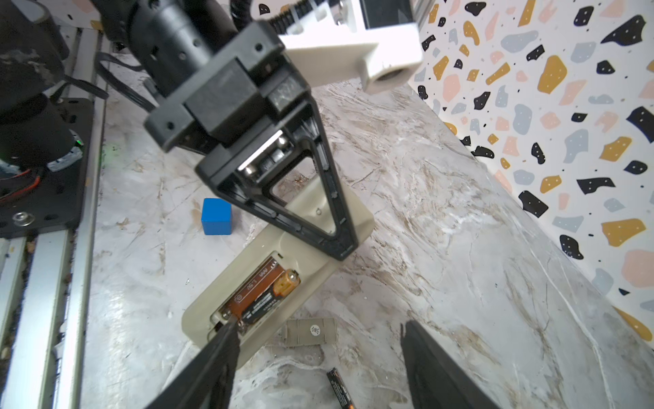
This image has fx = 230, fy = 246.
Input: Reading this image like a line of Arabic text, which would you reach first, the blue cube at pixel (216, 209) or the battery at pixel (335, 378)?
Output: The battery.
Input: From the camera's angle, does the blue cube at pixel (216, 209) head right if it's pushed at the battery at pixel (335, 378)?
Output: Yes.
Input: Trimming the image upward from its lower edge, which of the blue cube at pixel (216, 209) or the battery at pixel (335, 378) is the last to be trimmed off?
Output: The blue cube.
